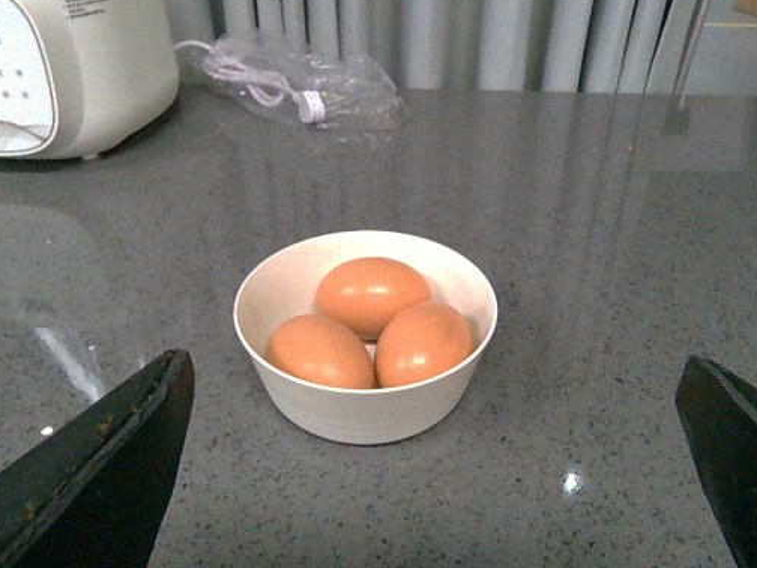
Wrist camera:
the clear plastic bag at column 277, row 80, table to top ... 5.6 cm
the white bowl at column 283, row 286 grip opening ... 11.7 cm
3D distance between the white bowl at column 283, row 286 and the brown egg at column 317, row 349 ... 5.7 cm
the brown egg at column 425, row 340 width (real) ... 4.6 cm
